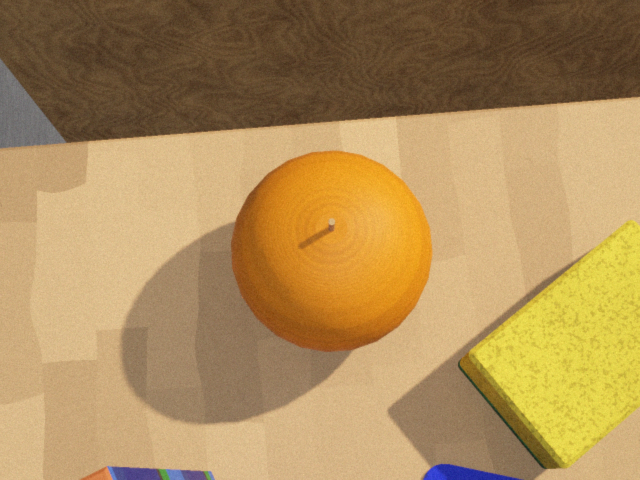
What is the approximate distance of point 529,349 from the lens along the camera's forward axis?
39.8cm

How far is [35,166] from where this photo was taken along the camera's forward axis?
459 millimetres

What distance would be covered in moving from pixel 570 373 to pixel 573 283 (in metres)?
0.037

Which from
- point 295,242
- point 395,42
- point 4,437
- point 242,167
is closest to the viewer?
point 295,242

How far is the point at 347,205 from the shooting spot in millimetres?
375

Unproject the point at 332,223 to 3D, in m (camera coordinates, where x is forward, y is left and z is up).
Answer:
(0.361, -0.005, 0.006)

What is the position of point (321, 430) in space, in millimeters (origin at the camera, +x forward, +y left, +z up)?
(429, -1, -83)

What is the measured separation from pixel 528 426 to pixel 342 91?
488mm

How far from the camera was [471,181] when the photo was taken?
455 millimetres

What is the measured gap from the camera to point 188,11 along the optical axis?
0.671m

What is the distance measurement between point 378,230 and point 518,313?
0.074 metres

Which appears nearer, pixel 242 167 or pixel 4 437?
pixel 4 437

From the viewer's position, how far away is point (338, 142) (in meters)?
0.460

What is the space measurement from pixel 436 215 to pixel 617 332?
9.8 cm

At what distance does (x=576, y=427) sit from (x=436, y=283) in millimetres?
91

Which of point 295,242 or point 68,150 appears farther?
point 68,150

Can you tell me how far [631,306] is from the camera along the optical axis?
402mm

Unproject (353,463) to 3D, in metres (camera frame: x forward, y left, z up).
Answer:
(0.426, -0.014, -0.096)

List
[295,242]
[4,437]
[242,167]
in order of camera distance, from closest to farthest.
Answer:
[295,242]
[4,437]
[242,167]

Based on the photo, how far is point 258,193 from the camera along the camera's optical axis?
39.0 centimetres

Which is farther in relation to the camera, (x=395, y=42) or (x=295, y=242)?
(x=395, y=42)

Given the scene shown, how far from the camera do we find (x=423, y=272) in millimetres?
390

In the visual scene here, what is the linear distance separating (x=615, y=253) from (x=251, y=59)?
0.415m
